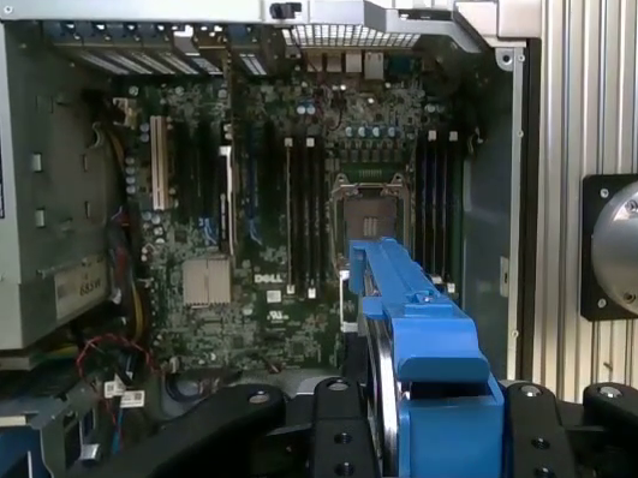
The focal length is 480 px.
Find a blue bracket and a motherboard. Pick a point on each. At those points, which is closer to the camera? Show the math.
Blue bracket: pixel (449, 435), depth ≈ 10.4 cm
Motherboard: pixel (255, 179), depth ≈ 45.7 cm
Comparison: 10.4 < 45.7
Closer to the camera: blue bracket
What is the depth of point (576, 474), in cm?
8.0
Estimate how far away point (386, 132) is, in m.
0.46
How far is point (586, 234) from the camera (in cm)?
51.6
